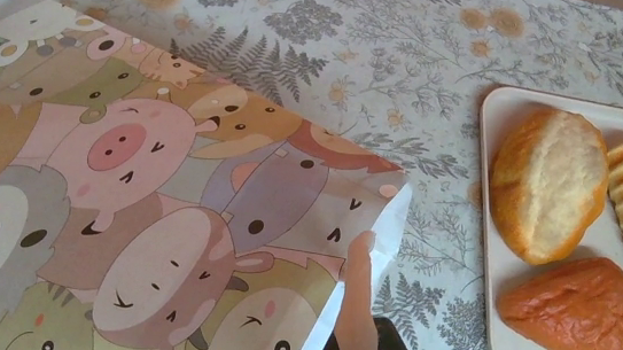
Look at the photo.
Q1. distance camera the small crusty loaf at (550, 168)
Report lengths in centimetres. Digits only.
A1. 35.3

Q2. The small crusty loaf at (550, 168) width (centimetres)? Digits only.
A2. 9.2

